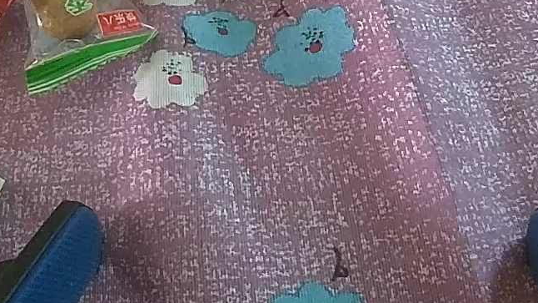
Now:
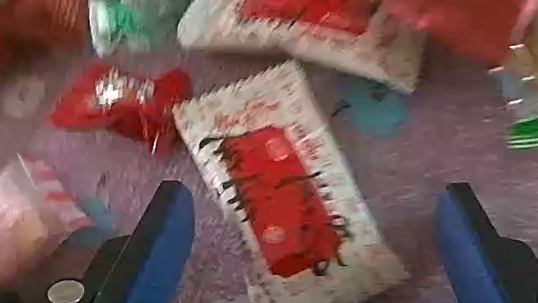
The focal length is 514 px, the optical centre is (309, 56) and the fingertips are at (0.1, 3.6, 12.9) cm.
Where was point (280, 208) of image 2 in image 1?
out of view
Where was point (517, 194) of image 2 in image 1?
[57, 140]
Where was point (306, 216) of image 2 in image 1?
out of view
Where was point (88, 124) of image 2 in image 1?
out of view
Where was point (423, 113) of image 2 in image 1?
out of view
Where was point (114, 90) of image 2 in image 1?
out of view
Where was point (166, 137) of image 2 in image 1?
out of view
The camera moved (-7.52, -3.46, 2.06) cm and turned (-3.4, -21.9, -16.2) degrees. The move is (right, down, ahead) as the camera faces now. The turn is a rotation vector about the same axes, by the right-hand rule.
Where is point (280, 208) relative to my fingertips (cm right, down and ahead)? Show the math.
In image 1: out of view, so can't triangulate
Depth ≈ 13.3 cm
Right of the camera ≈ -0.8 cm
Down from the camera ≈ 4.1 cm
From the fingertips = (right, down, depth) - fingertips = (-0.8, 4.1, 13.3) - (0.1, 3.6, 12.9) = (-0.9, 0.5, 0.4) cm
Between the fingers? yes
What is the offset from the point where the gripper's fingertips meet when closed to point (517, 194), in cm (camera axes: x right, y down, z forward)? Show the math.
In image 1: (57, 140)
Lens distortion: too large to triangulate
Depth ≈ 12.4 cm
Right of the camera ≈ 5.5 cm
Down from the camera ≈ 3.6 cm
From the fingertips = (right, down, depth) - fingertips = (5.5, 3.6, 12.4) - (0.1, 3.6, 12.9) = (5.4, 0.0, -0.5) cm
Between the fingers? no
